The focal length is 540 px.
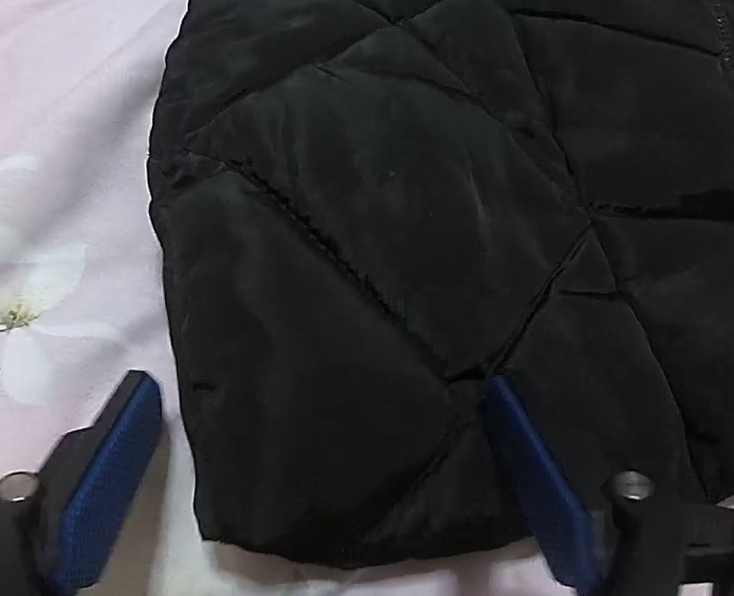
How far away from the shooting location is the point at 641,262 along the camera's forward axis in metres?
0.162

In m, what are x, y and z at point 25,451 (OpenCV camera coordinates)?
(-0.087, 0.043, 0.116)

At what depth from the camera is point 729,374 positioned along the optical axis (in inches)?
5.75

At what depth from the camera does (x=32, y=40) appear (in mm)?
184

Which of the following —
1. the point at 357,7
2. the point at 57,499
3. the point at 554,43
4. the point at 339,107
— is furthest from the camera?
the point at 554,43

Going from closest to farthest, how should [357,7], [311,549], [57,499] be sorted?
[57,499] < [311,549] < [357,7]

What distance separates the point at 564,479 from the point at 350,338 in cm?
5.3

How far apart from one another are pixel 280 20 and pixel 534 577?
0.188 m

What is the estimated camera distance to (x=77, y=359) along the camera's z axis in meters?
0.132

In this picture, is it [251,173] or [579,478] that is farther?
[251,173]

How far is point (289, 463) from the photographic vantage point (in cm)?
10.0

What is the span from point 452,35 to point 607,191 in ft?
0.248

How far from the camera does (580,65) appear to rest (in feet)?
0.593

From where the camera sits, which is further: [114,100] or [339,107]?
[114,100]

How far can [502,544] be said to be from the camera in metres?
0.123

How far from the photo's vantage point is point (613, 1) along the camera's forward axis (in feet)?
0.646

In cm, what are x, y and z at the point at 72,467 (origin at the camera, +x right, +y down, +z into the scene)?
(-5.0, 3.1, 8.0)

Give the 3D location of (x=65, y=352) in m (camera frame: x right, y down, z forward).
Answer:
(-0.082, 0.017, 0.132)

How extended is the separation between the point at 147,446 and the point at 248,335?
0.035m

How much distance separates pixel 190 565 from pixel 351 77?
138mm

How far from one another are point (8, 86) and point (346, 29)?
0.142 metres

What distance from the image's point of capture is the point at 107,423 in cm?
9.4

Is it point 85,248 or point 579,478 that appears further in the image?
point 85,248
